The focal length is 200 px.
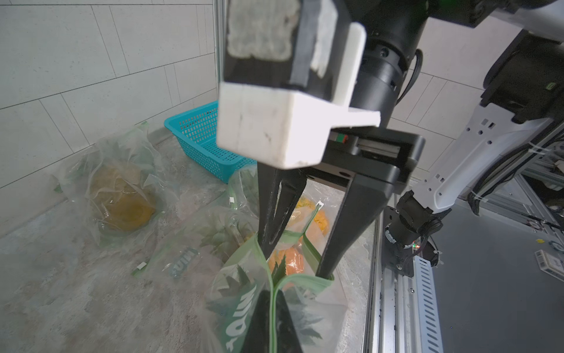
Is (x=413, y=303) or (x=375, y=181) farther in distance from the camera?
(x=413, y=303)

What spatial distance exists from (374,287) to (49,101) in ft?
2.498

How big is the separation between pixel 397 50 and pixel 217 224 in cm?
43.6

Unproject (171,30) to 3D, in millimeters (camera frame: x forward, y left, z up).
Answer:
(553, 289, 405)

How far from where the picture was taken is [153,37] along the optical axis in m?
0.519

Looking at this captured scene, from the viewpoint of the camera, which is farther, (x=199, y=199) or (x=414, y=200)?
(x=199, y=199)

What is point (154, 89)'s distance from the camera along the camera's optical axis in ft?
1.897

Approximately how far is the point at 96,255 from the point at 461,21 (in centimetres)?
58.6

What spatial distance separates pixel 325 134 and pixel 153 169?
0.439 metres

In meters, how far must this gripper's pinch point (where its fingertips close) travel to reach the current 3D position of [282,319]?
0.023

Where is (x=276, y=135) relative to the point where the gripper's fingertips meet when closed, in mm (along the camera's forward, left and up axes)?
(-39, -1, 64)

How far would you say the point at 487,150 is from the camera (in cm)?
31.2

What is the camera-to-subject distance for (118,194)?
0.353 m

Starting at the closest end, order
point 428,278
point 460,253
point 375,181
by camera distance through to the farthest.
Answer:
1. point 375,181
2. point 428,278
3. point 460,253

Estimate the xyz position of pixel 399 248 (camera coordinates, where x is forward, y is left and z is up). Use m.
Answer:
(0.498, -0.319, -0.151)

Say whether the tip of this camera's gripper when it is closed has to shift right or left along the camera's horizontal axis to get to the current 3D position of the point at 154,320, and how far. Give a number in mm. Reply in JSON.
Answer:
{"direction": "left", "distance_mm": 201}

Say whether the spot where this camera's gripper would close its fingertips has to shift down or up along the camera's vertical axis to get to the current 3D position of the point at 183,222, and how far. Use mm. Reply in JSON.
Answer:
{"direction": "down", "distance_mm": 31}

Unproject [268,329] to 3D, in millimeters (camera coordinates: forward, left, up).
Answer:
(69, 2, -47)

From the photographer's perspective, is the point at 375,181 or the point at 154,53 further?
the point at 154,53

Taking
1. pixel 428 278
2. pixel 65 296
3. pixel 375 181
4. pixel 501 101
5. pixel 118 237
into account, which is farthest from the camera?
pixel 428 278

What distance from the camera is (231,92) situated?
6.2 cm

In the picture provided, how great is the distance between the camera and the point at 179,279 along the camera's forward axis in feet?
1.238

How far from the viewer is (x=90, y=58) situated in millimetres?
422

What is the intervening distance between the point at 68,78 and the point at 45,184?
221 millimetres

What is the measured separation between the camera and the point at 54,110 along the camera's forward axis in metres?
0.403

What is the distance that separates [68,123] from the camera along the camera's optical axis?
0.431 metres

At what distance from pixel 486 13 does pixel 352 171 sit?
143 mm
